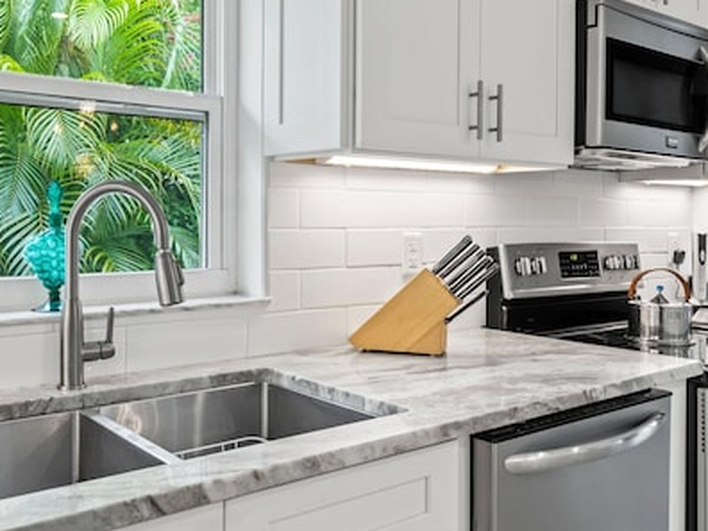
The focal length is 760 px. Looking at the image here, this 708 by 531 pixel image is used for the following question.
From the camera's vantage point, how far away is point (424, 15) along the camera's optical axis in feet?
5.69

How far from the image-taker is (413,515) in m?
1.29

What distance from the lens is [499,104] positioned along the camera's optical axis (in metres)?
1.88

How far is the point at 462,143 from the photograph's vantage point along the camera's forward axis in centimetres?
182

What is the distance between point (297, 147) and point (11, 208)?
0.64 meters

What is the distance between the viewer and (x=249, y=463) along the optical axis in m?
1.09

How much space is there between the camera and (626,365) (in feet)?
5.94

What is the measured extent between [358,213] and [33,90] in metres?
0.87

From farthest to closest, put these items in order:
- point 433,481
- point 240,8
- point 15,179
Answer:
point 240,8 > point 15,179 > point 433,481

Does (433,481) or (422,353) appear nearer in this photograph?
(433,481)

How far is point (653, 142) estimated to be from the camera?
2.23 meters

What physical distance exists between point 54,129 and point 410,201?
0.98 m

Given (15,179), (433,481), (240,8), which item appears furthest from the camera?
(240,8)

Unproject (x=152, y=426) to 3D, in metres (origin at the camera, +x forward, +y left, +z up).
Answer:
(1.56, 0.41, -0.33)

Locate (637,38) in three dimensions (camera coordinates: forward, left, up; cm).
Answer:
(215, -79, 63)

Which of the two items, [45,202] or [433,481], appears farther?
[45,202]

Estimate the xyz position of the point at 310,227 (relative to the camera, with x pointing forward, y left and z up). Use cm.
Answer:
(195, 11, 10)

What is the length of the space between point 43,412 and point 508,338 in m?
1.28

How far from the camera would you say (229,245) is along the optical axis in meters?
1.91

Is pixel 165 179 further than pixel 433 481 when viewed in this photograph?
Yes

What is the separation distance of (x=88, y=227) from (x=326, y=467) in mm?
894

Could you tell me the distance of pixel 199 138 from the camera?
74.2 inches

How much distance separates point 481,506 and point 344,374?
0.41 metres
